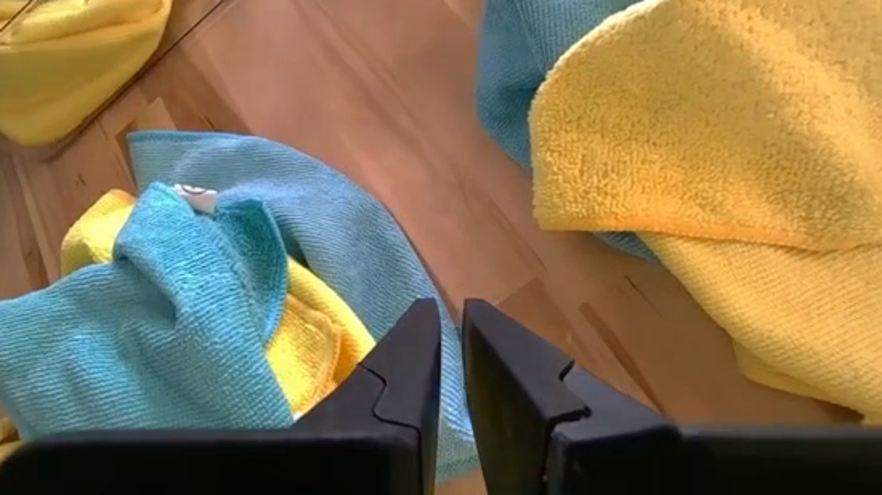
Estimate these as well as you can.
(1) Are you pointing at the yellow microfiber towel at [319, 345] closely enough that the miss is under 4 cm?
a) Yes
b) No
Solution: b
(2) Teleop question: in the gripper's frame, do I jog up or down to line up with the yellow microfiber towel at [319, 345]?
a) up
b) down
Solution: b
